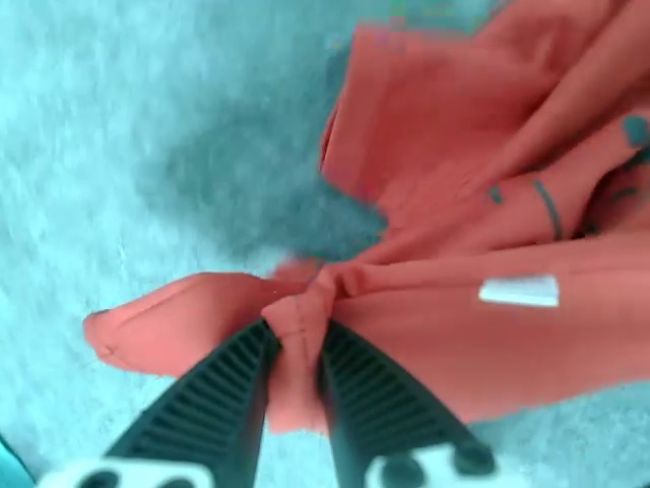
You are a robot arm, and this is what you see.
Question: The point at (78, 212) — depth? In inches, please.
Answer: 7.4

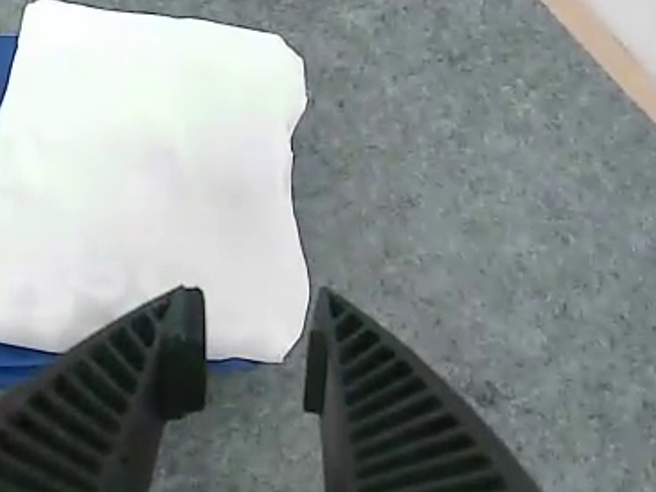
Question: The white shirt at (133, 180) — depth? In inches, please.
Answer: 11.8

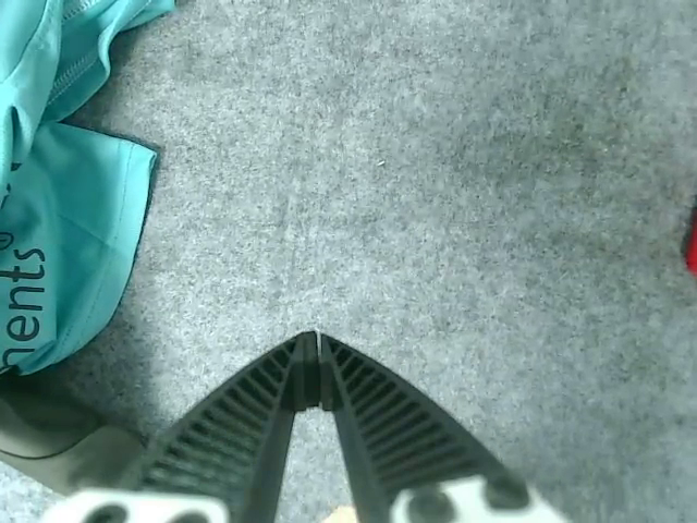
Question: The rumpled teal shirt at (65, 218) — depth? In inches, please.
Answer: 8.4

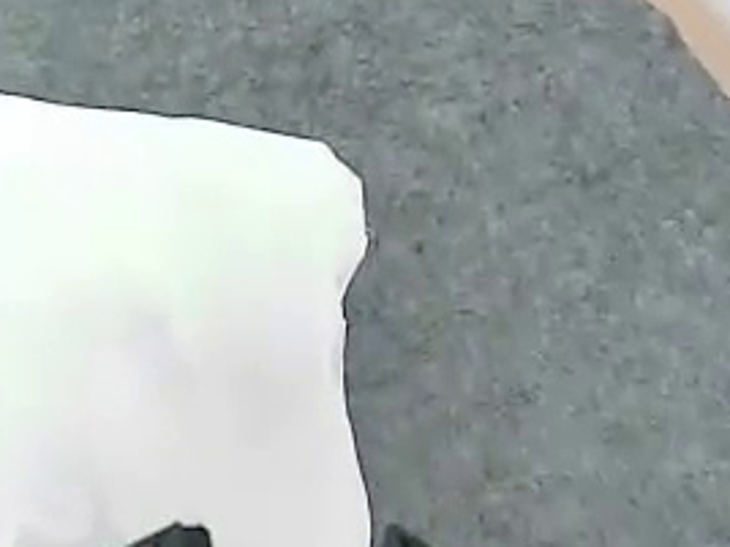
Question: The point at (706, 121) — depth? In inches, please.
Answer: 16.9

